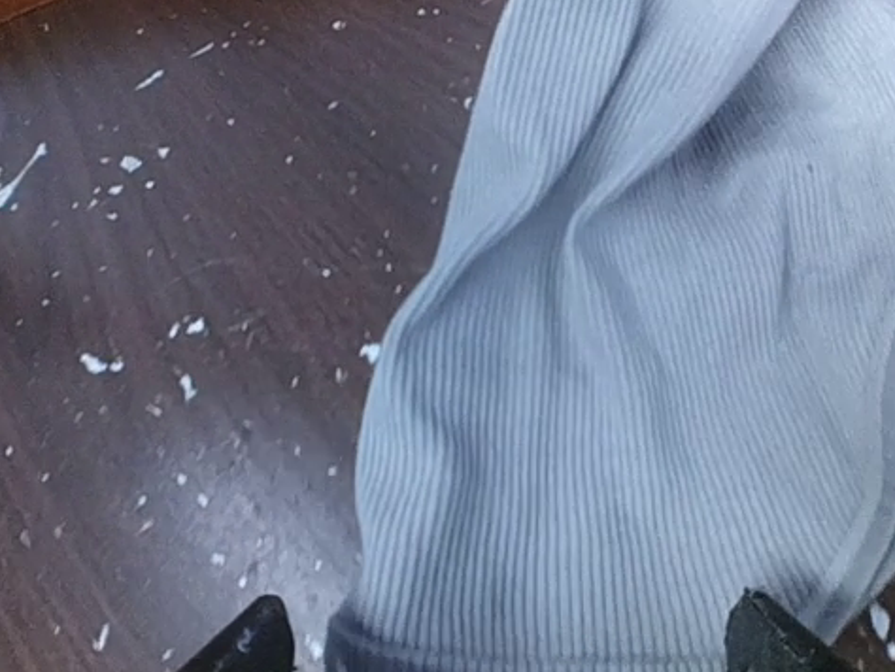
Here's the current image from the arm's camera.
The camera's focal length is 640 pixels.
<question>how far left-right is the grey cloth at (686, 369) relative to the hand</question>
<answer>3.4 centimetres right</answer>
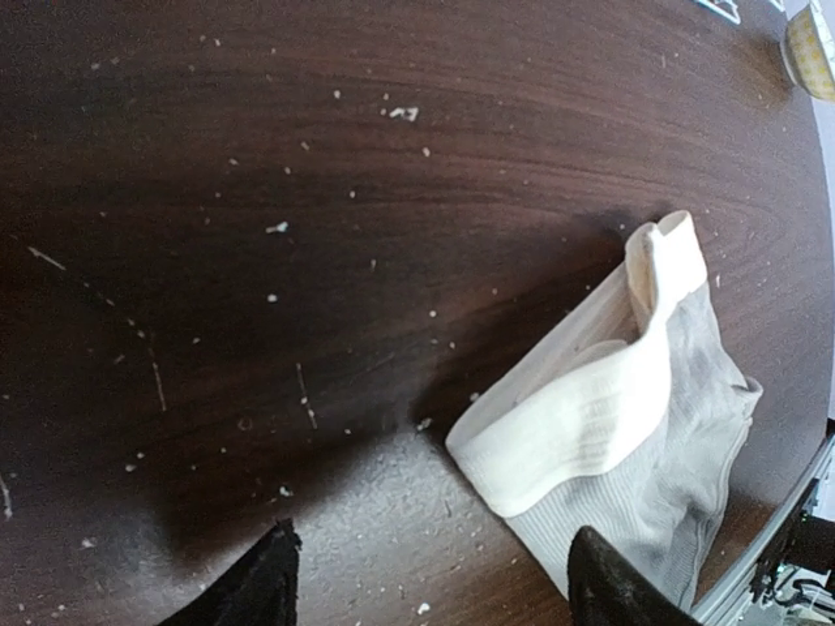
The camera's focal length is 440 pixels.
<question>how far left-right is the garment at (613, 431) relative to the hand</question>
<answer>5.1 centimetres right</answer>
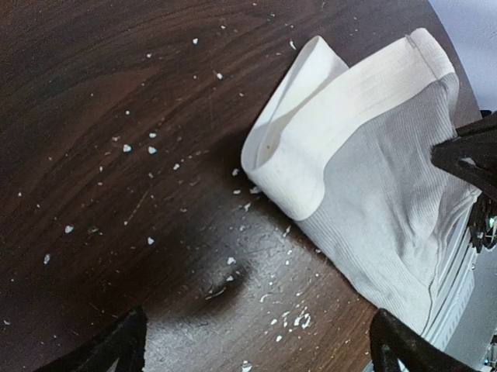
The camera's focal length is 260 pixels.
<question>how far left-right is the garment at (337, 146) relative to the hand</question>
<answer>4.8 centimetres right</answer>
